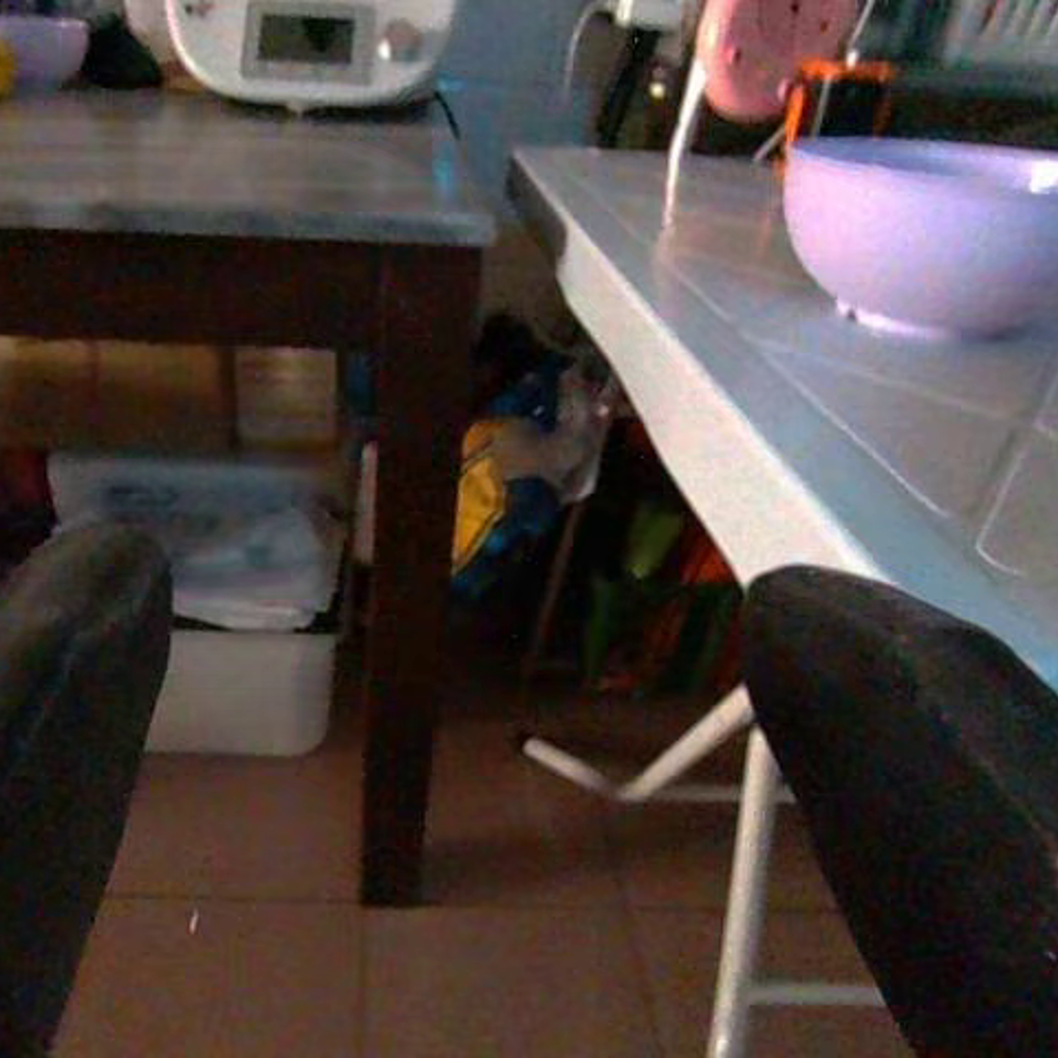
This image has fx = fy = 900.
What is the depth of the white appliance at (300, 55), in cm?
83.5
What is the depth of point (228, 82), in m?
0.830
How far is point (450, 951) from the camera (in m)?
0.889
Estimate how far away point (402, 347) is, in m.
0.595
